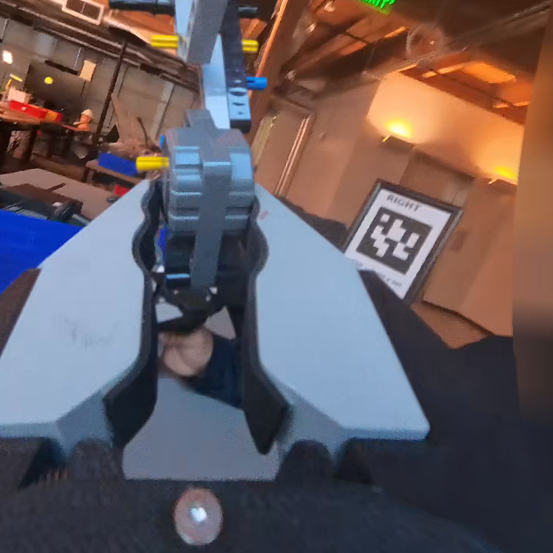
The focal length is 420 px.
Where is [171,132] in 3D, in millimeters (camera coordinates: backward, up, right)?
(-113, 42, -31)

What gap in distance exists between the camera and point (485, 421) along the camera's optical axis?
74 millimetres

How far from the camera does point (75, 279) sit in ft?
0.278

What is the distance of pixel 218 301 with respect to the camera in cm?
50.4

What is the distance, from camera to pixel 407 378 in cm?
7.8

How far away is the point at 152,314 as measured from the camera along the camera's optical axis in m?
0.081

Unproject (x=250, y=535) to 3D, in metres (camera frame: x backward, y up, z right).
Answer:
(-0.053, -0.029, -0.004)

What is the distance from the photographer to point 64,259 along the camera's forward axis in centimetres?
8.9

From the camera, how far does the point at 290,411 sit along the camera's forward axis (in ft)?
0.237

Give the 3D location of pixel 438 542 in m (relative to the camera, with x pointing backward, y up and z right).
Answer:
(-0.056, -0.030, 0.017)

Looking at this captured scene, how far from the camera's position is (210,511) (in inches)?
2.17

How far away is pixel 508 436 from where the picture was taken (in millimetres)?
74
